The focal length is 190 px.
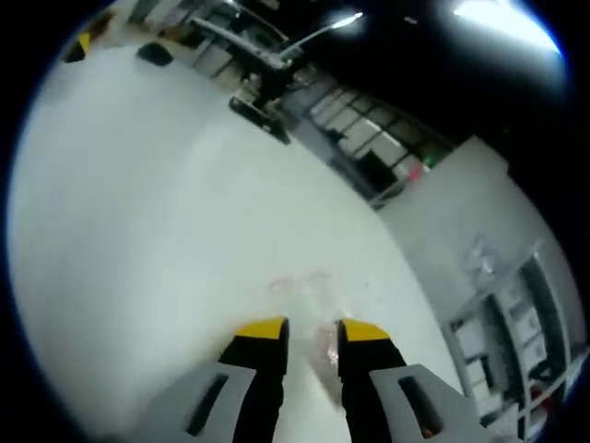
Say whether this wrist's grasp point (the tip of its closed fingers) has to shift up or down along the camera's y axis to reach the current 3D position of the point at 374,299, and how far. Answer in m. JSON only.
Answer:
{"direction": "down", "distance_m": 0.049}

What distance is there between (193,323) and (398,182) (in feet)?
8.893

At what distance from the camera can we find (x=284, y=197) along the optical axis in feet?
0.815

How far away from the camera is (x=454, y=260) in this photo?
1872mm

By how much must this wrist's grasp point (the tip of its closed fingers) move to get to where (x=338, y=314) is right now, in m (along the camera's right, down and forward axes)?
(0.019, 0.027, 0.049)

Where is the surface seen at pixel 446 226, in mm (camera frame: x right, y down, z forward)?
(1744, -35, 2007)

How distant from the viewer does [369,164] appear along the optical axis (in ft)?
10.466

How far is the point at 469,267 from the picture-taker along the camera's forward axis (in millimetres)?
1723

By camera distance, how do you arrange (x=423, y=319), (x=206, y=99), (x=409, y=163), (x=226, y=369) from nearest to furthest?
1. (x=226, y=369)
2. (x=206, y=99)
3. (x=423, y=319)
4. (x=409, y=163)

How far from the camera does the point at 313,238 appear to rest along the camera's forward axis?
0.240 m

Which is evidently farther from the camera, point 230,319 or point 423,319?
point 423,319

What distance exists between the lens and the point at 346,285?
0.226 meters

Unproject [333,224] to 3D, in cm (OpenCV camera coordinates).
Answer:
(4.4, -0.8, 32.7)

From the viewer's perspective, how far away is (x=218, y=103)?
28.3cm

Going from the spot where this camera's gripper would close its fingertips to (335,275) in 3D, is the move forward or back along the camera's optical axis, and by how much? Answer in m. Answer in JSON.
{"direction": "forward", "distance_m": 0.095}

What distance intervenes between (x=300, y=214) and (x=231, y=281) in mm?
152

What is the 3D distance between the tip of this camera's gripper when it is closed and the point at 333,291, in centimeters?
7.2

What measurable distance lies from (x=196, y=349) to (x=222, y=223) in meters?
0.093

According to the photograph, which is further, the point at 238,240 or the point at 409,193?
the point at 409,193

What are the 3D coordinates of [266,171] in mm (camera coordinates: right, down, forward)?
(-55, -80, 258)

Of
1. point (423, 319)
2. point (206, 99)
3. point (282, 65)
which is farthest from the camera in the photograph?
point (423, 319)

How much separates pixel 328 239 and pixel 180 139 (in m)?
0.223

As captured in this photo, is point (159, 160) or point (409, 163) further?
point (409, 163)

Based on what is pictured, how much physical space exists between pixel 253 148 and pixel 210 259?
220 millimetres

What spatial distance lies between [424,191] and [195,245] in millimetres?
2723

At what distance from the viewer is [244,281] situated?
0.122 m

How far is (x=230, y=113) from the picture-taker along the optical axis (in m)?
0.297
